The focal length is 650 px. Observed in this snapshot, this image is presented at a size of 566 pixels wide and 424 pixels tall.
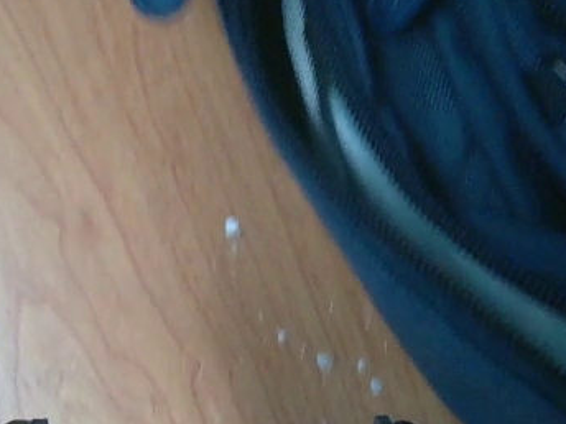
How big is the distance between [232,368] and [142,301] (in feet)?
0.095

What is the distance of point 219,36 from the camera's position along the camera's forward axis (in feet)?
0.561

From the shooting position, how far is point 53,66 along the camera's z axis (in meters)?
0.163

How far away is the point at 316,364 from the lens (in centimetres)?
16.9

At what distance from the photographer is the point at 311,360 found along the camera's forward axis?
16.8cm

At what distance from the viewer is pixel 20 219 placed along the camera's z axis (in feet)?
0.520

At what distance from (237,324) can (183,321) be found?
0.046 feet

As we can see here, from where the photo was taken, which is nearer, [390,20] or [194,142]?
[390,20]

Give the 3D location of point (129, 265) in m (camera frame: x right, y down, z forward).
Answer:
(-0.040, 0.014, 0.162)

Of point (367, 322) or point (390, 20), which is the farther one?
point (367, 322)

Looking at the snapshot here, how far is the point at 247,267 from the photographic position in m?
0.168

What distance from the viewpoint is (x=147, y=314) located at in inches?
6.39

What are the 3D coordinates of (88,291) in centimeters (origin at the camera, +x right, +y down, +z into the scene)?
(-5.0, 2.0, 16.0)

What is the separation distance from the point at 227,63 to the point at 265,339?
0.073m

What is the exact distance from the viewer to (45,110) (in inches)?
6.36

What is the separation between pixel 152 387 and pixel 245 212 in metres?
0.051

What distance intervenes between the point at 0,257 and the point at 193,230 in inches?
1.96

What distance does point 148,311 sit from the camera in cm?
16.2

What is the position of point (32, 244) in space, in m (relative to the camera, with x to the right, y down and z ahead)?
(-0.064, 0.008, 0.159)

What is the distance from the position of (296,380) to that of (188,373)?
2.8 centimetres
